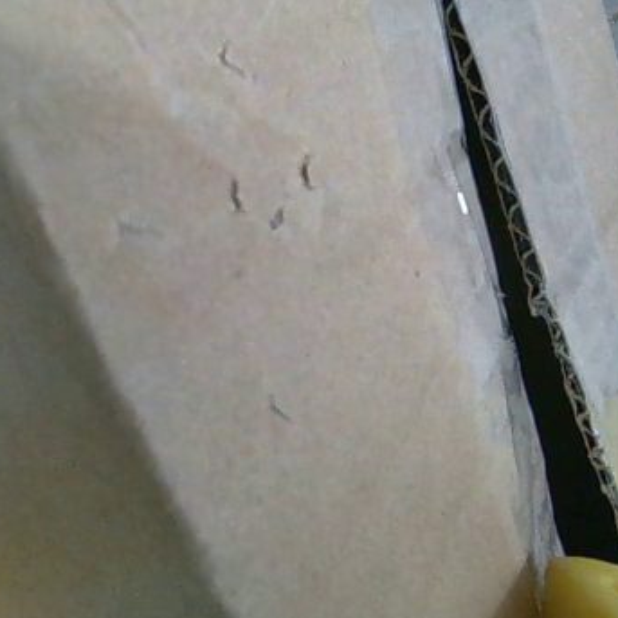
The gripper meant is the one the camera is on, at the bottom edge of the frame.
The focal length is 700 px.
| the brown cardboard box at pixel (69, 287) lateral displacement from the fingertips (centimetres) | 1.2 left |
